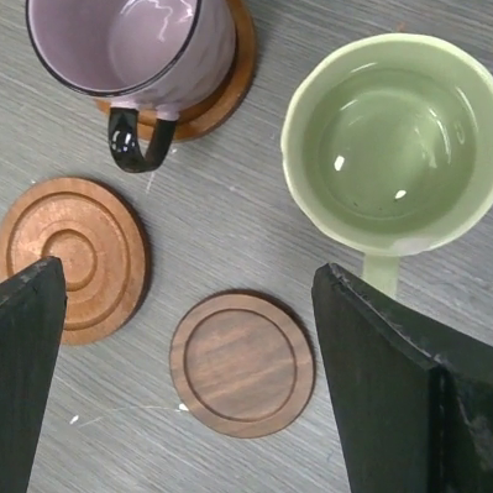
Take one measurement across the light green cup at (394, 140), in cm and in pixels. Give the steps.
True size ≈ 8.6 cm
Opposite edges: (322, 61), (472, 225)
Size in the image = √((472 - 322)² + (225 - 61)²) = 222 px
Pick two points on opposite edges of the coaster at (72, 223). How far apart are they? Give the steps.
True size ≈ 10.8 cm
Opposite edges: (19, 198), (132, 311)
Size in the image = √((132 - 19)² + (311 - 198)²) = 160 px
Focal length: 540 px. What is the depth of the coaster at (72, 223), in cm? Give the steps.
Depth = focal length · true size / size in the image = 540 · 10.8 / 160 = 36.5 cm
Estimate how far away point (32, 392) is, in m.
0.121
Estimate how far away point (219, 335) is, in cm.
32.8
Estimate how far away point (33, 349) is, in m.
0.122
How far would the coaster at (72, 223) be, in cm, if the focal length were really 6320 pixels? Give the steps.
Depth = focal length · true size / size in the image = 6320 · 10.8 / 160 = 426.6 cm
